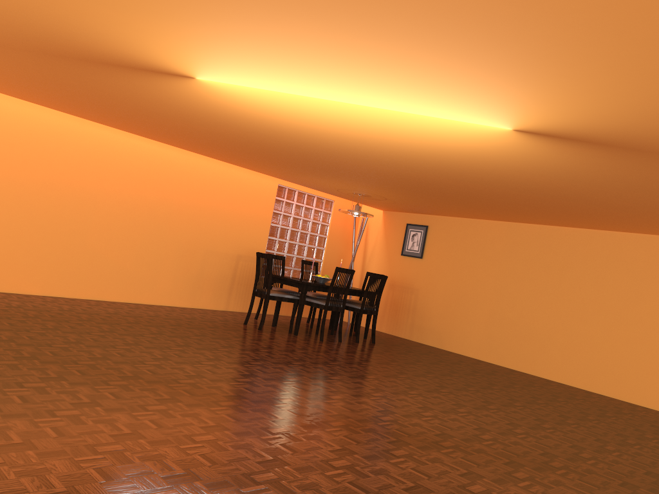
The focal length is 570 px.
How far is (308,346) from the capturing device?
18.0ft

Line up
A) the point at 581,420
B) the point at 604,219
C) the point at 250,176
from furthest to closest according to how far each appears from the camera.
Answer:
the point at 250,176 > the point at 604,219 > the point at 581,420

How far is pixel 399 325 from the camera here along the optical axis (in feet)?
25.7

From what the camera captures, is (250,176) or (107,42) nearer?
(107,42)

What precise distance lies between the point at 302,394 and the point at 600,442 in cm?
199

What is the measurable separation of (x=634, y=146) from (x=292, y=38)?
1.85 metres

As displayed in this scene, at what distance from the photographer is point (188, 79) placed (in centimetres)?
325

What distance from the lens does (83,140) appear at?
567 centimetres

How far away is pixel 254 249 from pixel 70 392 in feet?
15.2

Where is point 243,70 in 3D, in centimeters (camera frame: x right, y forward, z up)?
(-44, 289, 89)

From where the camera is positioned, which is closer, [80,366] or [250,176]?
[80,366]

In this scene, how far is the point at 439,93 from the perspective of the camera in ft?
8.81

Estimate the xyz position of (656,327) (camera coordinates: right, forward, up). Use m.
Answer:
(3.25, 5.67, -0.80)

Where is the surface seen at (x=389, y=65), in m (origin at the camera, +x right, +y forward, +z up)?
(0.25, 2.44, 0.78)

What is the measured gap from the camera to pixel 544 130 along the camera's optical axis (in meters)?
2.95

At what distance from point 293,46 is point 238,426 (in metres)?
1.74

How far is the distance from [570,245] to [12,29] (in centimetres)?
563

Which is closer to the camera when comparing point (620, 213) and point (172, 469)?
point (172, 469)

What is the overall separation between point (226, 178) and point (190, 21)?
4.57 meters

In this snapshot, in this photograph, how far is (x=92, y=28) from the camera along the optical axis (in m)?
2.68

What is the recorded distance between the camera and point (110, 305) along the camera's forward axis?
577 cm

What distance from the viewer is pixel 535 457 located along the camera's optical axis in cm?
311

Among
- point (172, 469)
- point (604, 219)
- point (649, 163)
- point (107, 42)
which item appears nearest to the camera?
point (172, 469)
